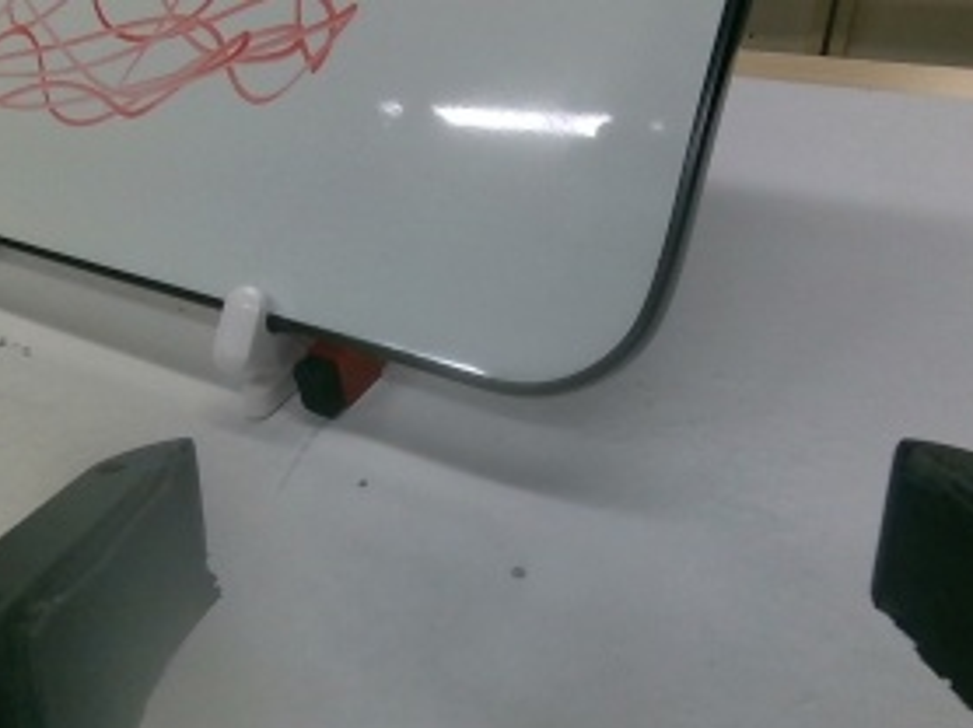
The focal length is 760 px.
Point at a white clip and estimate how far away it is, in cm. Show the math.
Location: (257, 355)
Edges: (221, 315), (289, 395)
Apparent span = √((289 − 221)² + (395 − 315)²) = 105 px
Real span ≈ 2.9 cm
Depth = focal length × real span ÷ apparent span = 760 × 2.9 ÷ 105 = 21.0 cm
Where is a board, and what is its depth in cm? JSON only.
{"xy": [414, 162], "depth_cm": 17.9}
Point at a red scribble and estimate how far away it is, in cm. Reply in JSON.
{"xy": [82, 61], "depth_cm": 22.7}
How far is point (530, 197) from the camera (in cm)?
16.8
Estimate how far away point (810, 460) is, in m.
0.19
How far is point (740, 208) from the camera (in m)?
0.28
